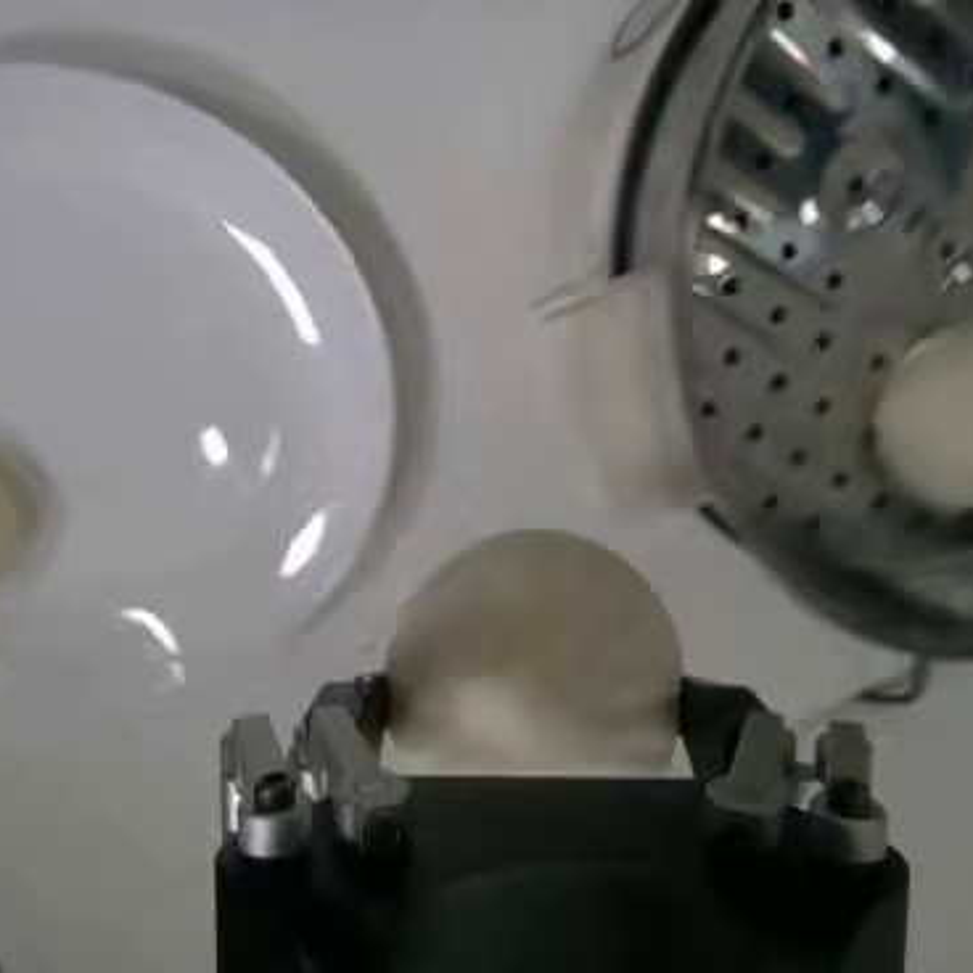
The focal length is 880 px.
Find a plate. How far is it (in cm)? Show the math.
Location: (38, 271)
Edge pixels: (24, 668), (93, 74)
Apparent size = sqrt((93 - 24)^2 + (668 - 74)^2) = 598 px
Physical size: about 31.1 cm
Depth = focal length * physical size / apparent size = 880 * 31.1 / 598 = 45.8 cm
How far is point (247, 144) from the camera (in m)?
0.405
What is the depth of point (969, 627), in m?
0.344
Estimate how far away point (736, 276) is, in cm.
34.7
